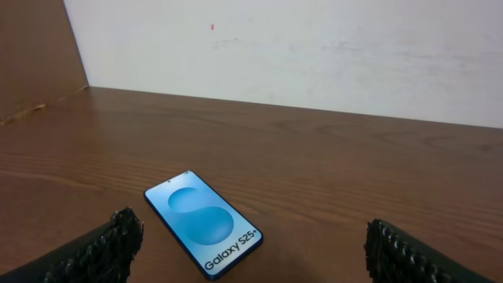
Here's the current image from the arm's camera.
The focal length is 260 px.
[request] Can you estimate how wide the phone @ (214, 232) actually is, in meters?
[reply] 0.073 m
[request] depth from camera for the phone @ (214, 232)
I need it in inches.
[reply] 11.1 in
